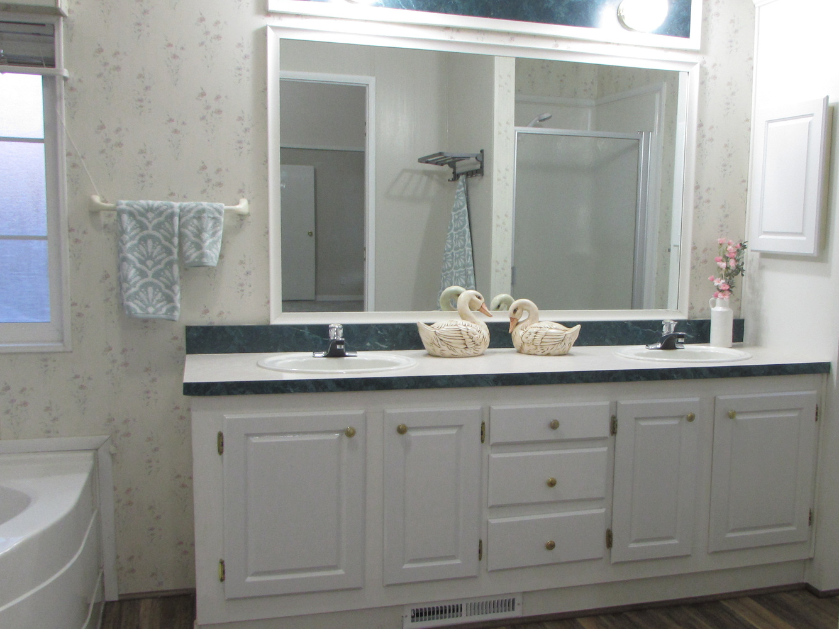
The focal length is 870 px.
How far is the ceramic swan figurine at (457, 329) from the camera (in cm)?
289.1
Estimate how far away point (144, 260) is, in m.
2.701
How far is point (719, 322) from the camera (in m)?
3.289
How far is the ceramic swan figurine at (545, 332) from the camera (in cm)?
300.2
